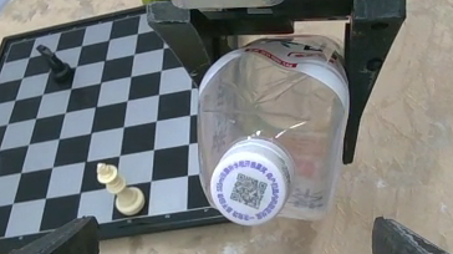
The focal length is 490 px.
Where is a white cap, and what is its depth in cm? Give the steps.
Location: (250, 179)
Edge pixels: (228, 218), (277, 145)
Size in pixels = √((277 - 228)² + (218 - 145)²) = 88 px
Physical size ≈ 3.4 cm
Depth = focal length · physical size / size in pixels = 490 · 3.4 / 88 = 18.9 cm
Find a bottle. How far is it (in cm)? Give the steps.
Location: (273, 98)
Edge pixels: (198, 130), (344, 130)
Size in pixels = 344 - 198 = 146 px
Physical size ≈ 6.8 cm
Depth = focal length · physical size / size in pixels = 490 · 6.8 / 146 = 22.8 cm
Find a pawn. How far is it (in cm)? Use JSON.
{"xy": [130, 198], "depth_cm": 42.3}
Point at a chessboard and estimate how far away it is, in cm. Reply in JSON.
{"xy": [41, 135], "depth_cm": 51.3}
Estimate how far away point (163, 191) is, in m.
0.439
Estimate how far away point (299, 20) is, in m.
0.230
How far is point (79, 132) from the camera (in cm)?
50.4
